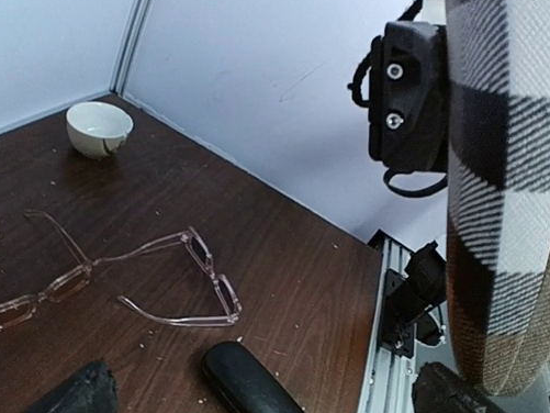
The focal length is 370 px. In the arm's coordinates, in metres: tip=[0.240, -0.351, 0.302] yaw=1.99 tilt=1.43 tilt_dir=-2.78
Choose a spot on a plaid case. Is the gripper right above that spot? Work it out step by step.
Plaid case: at (527, 135)
Going straight down, the gripper lands at: (266, 388)
Gap right in the image ≈ 0.009 m
Gap up in the image ≈ -0.002 m
Image right, in the arm's axes = (cos(yaw), sin(yaw)) = (cos(1.99), sin(1.99)) = (-0.407, 0.913)
Image up, in the arm's axes = (-sin(yaw), cos(yaw)) = (-0.913, -0.407)
Move = gap right × image right + gap up × image up = 0.009 × (-0.407, 0.913) + (-0.002) × (-0.913, -0.407) = (-0.002, 0.009) m
Goal = tip + move = (0.240, -0.351) + (-0.002, 0.009) = (0.238, -0.342) m
Length of the move = √((-0.002)² + 0.009²) = 0.009 m
Lined up (within 0.02 m)? 0.009 < 0.02, so yes
